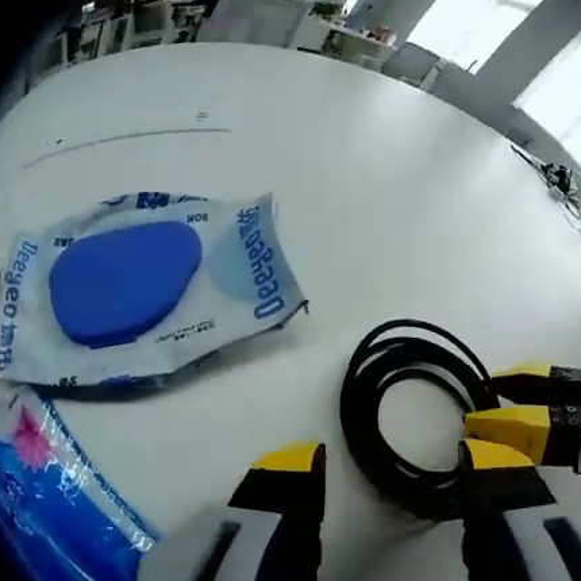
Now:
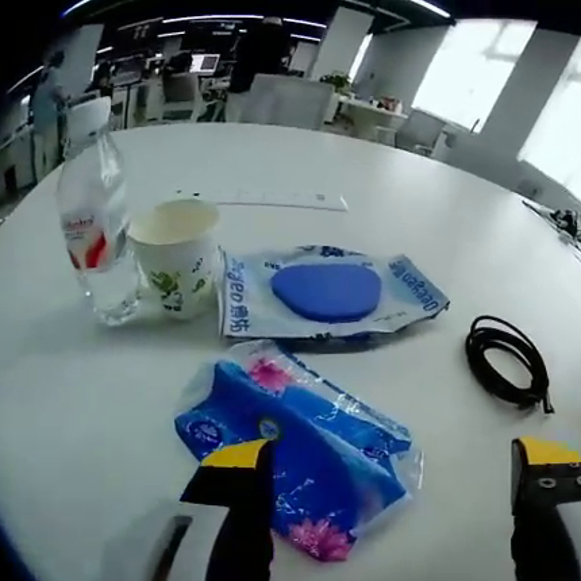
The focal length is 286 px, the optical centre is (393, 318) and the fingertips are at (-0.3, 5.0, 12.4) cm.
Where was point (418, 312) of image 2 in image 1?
[239, 323]
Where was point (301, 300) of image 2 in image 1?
[70, 307]
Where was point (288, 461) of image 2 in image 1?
out of view
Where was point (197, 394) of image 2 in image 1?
out of view
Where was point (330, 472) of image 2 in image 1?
out of view
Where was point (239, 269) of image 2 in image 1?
[26, 260]
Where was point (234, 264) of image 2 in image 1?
[22, 251]
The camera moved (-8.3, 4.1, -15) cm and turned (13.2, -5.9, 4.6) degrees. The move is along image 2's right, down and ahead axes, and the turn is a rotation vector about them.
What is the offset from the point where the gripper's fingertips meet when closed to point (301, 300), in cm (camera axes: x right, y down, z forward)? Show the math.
Same point in image 1: (70, 307)
Lens distortion: too large to triangulate
Estimated depth ~ 23.7 cm
Right of the camera ~ -7.8 cm
Down from the camera ~ -1.5 cm
Offset = (right, down, depth) - fingertips = (-7.8, -1.5, 23.7) - (-0.3, 5.0, 12.4) = (-7.5, -6.5, 11.3) cm
Between the fingers? no
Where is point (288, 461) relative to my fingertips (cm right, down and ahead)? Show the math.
Same point in image 1: out of view, so can't triangulate
Estimated depth ~ 14.6 cm
Right of the camera ~ -6.2 cm
Down from the camera ~ 8.5 cm
Offset = (right, down, depth) - fingertips = (-6.2, 8.5, 14.6) - (-0.3, 5.0, 12.4) = (-5.9, 3.5, 2.2) cm
Between the fingers? no
